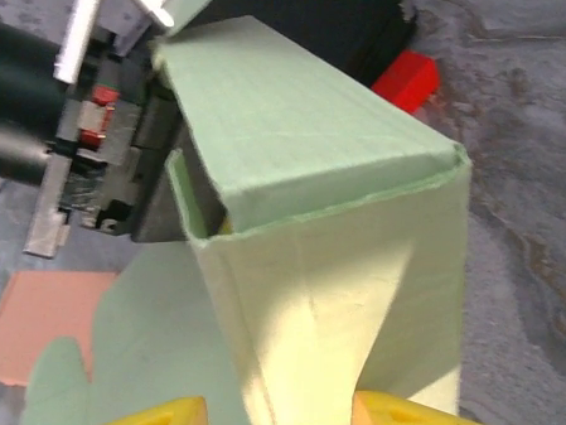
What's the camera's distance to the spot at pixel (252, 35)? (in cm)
Looking through the camera, the spot at pixel (252, 35) is about 16.1cm away.
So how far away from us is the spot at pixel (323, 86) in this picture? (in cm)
The estimated depth of the spot at pixel (323, 86) from the camera is 10.5cm.
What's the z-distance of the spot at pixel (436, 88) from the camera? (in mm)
The camera is separated from the spot at pixel (436, 88) by 417mm.
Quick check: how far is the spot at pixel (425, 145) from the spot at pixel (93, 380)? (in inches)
The direct distance between the spot at pixel (425, 145) and the spot at pixel (93, 380) works out to 9.5in.
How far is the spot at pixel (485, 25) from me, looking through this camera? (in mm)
From where the picture was taken, the spot at pixel (485, 25) is about 428mm away.
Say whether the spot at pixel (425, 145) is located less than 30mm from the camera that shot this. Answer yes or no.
No.
